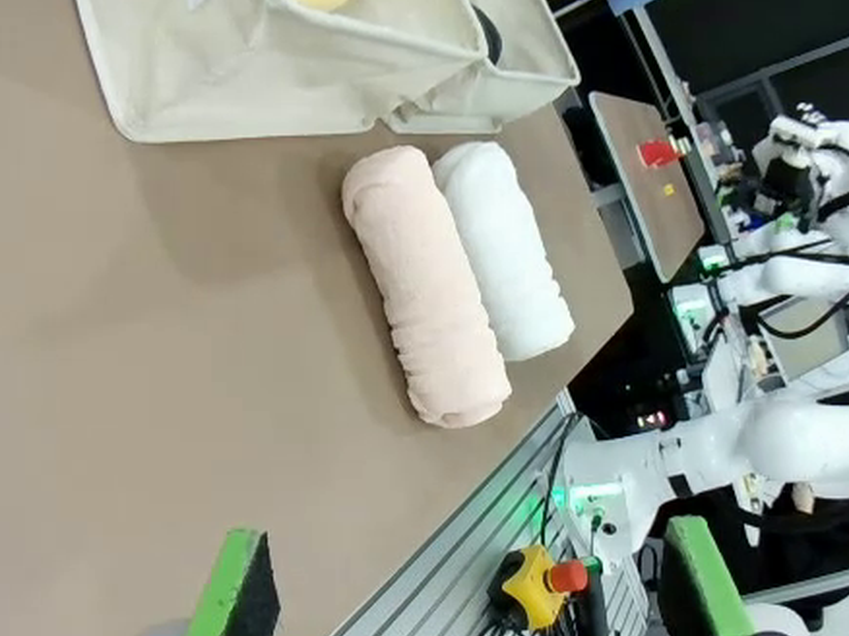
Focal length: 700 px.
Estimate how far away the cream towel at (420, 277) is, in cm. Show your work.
Actual size: about 21.5 cm
Opposite edges: (377, 153), (472, 424)
Apparent size = sqrt((472 - 377)^2 + (424 - 153)^2) = 287 px
Distance from the camera = focal length * actual size / apparent size = 700 * 21.5 / 287 = 52.4 cm
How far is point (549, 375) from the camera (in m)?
0.773
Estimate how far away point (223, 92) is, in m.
0.382
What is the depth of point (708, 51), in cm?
408.4
